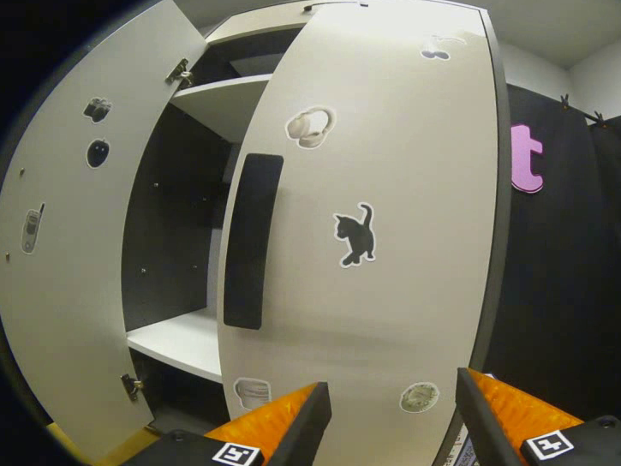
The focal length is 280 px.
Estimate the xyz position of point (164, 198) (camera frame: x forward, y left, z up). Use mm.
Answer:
(473, 288, 82)

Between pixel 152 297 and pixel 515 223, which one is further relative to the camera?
pixel 515 223

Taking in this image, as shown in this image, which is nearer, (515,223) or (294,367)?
(294,367)

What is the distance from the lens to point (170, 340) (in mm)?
389

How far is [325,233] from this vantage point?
26.5 centimetres

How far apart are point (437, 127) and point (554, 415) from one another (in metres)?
0.307

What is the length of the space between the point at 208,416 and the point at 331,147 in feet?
1.944

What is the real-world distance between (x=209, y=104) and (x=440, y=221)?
45.7cm

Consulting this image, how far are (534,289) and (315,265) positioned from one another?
31.05 inches

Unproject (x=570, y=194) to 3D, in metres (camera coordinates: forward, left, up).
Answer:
(0.630, -0.887, 0.201)

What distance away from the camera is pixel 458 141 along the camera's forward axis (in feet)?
0.830

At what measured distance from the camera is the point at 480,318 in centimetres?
22.5

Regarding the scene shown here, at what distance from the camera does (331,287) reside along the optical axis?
0.855 ft

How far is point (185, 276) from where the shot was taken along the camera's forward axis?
1.780 feet

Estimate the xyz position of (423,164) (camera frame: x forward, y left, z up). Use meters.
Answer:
(0.259, -0.112, 0.084)

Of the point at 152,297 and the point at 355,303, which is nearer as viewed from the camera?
the point at 355,303

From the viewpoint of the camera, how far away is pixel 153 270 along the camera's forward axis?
0.456 meters

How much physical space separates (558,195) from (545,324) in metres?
0.517

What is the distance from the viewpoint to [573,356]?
1.702 feet

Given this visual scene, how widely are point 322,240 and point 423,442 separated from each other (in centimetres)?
30.2

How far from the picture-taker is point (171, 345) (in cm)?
36.8
